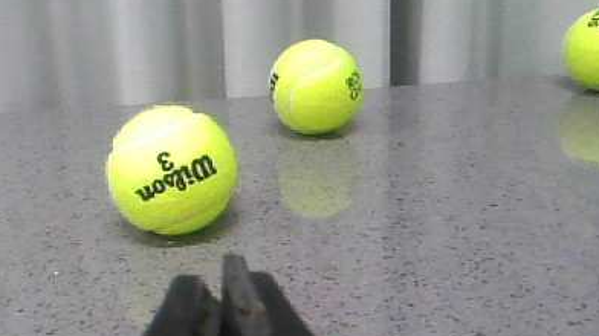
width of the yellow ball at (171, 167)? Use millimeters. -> 67 millimeters
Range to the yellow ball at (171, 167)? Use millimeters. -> 368 millimeters
